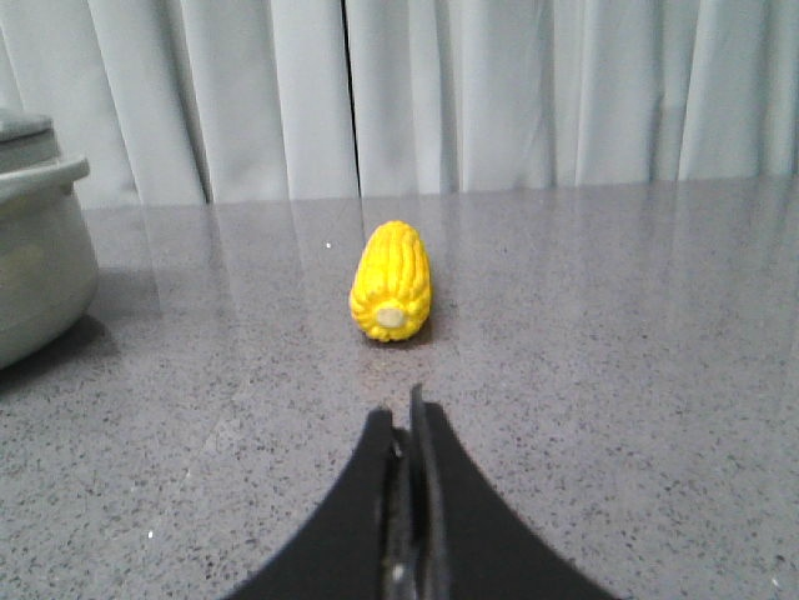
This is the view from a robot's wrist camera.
| the pot handle @ 59,171 side relative to gripper (left/right) | Left. |
| the yellow corn @ 392,288 lateral offset from jaws | Left 7 mm. |
